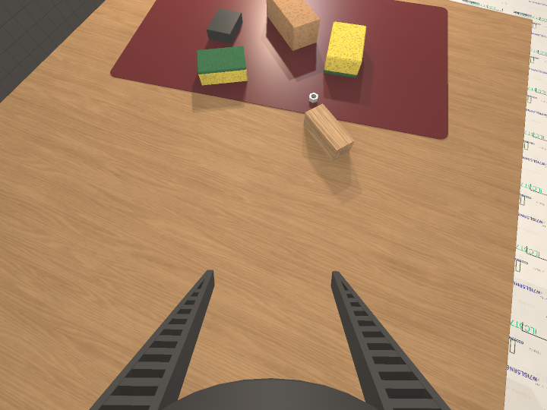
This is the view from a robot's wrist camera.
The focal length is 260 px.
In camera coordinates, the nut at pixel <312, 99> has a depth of fifty centimetres.
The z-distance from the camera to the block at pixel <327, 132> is forty-four centimetres.
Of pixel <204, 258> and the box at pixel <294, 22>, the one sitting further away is the box at pixel <294, 22>.
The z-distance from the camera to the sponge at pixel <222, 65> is fifty centimetres.
